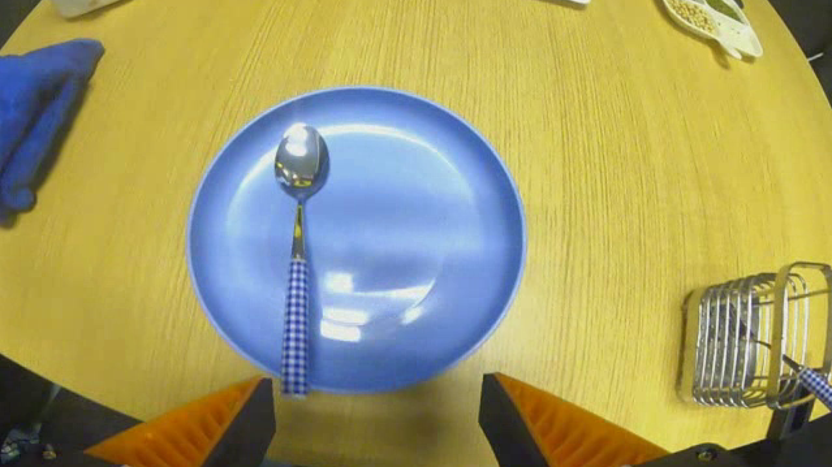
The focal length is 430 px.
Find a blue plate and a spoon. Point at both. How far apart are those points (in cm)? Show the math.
Blue plate: at (440, 243), depth ≈ 26.0 cm
Spoon: at (298, 243), depth ≈ 24.4 cm
Difference across the image ≈ 8.4 cm
Depth difference = 26.0 - 24.4 = 1.6 cm
Total distance = sqrt(difference across the image^2 + depth difference^2) = sqrt(8.4^2 + 1.6^2) = 8.6 cm
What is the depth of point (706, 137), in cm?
29.3
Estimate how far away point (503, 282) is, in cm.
23.6
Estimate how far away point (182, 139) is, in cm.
29.8
